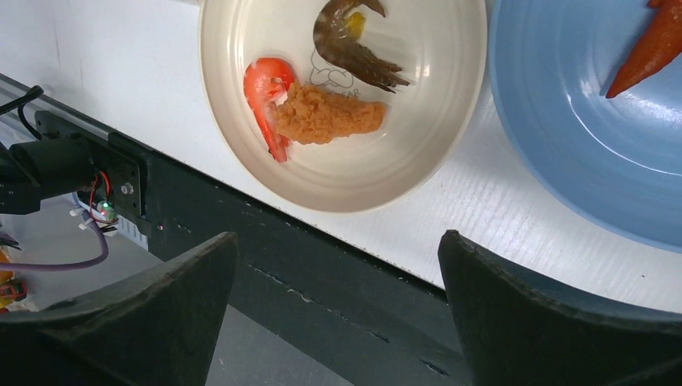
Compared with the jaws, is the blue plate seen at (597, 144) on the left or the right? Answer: Right.
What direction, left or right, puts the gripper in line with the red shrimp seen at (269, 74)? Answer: Left.
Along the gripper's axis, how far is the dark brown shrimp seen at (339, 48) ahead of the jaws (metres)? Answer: 0.130 meters.
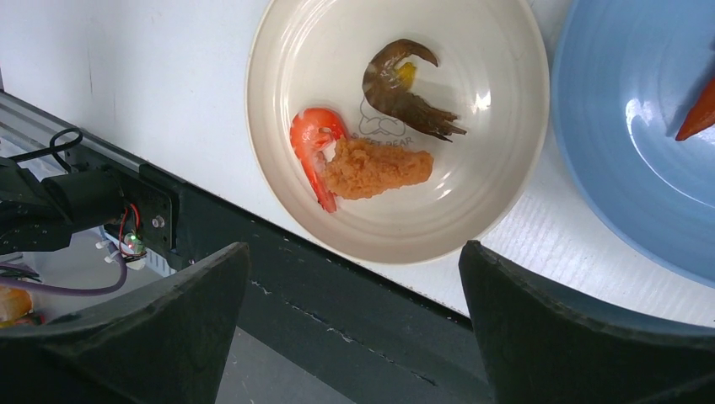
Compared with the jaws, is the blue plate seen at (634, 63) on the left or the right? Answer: Right.
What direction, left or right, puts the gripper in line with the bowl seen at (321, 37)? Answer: Left.
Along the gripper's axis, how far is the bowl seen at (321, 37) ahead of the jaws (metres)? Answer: 0.163 meters.
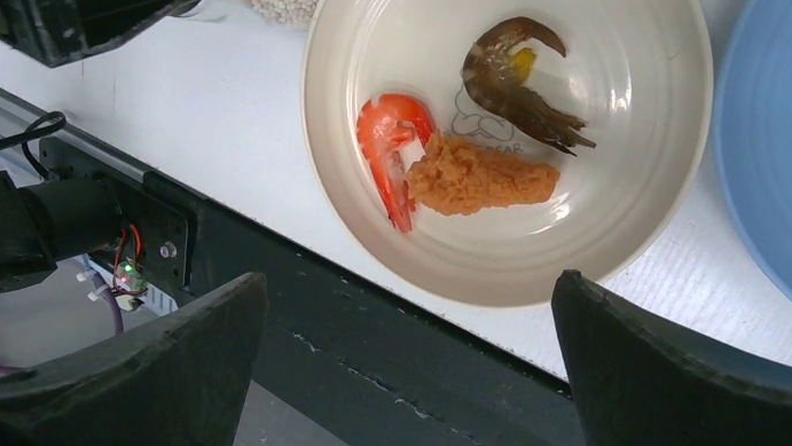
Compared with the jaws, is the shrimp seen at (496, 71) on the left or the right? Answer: Right.
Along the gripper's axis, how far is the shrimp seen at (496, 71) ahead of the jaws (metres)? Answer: 0.126 meters.
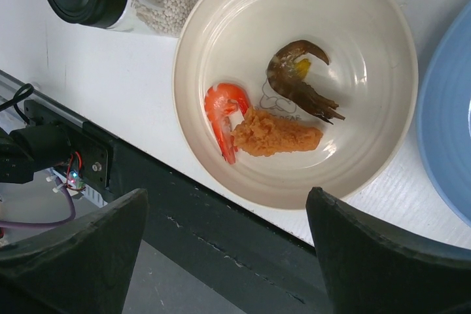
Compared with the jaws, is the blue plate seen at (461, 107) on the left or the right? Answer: Right.
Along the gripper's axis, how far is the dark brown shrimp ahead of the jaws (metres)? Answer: 0.111 meters.
